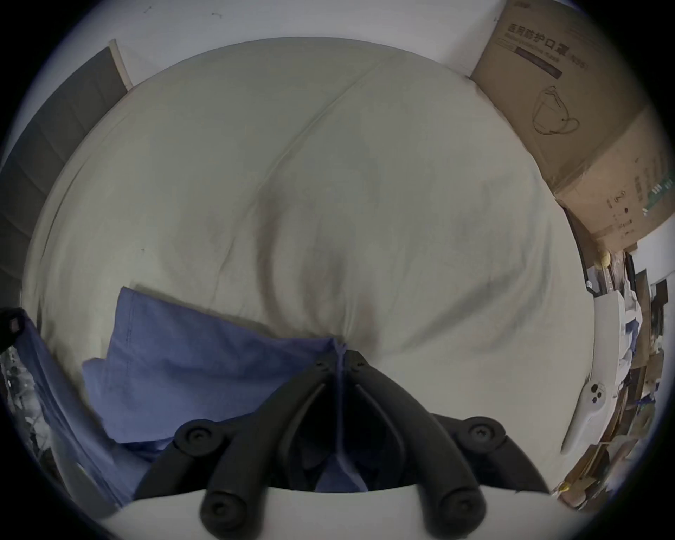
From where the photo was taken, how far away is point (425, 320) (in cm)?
10.6

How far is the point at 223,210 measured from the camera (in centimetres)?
11.3

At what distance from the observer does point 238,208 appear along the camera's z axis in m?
0.115

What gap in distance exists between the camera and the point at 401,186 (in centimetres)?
13.2

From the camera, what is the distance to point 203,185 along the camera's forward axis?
0.118 metres

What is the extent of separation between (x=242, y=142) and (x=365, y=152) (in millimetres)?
103

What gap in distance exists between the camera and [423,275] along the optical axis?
4.49 inches

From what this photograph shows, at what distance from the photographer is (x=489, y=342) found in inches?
4.18

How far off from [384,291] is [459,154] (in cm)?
17.4

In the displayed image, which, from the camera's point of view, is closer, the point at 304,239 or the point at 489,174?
the point at 304,239

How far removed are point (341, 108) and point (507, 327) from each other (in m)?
0.245

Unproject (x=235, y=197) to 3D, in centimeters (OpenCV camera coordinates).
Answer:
(-6.8, -4.9, 11.7)

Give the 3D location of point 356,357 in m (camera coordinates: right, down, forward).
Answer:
(0.010, 0.044, 0.094)

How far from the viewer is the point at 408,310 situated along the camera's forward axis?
0.107 m

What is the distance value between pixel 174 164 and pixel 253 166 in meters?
0.087

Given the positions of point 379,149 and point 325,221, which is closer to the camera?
point 325,221

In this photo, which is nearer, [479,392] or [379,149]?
[479,392]
